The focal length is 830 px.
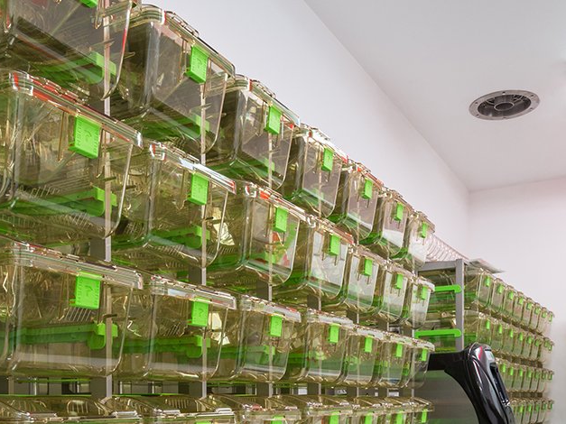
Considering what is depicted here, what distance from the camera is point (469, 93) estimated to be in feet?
13.6

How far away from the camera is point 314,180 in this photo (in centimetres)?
231

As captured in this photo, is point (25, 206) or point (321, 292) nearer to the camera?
point (25, 206)

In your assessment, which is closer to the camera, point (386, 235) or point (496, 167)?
point (386, 235)

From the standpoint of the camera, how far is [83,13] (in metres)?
1.41

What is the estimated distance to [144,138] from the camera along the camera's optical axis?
162 centimetres

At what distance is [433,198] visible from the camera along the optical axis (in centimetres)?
497

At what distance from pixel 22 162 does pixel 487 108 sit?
11.3 ft

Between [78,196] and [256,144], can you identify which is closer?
[78,196]

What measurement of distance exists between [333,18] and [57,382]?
79.6 inches

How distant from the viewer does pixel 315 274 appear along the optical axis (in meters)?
2.24

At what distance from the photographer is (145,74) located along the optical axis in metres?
1.58

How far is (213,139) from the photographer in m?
1.80

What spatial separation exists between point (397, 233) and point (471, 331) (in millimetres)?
939

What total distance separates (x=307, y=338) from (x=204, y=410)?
49 centimetres

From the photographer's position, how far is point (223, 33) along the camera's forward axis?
256 centimetres

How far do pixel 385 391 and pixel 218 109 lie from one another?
173 centimetres

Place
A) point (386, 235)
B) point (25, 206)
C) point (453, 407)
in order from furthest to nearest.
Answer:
1. point (453, 407)
2. point (386, 235)
3. point (25, 206)

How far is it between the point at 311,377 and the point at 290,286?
257mm

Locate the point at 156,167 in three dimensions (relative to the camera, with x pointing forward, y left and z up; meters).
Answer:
(1.53, 0.23, 0.08)

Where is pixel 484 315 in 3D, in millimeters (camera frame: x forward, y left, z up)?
(3793, -929, -477)

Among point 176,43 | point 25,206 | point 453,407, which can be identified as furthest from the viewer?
point 453,407

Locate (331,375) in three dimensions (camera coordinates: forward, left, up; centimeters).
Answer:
(237, -14, -47)
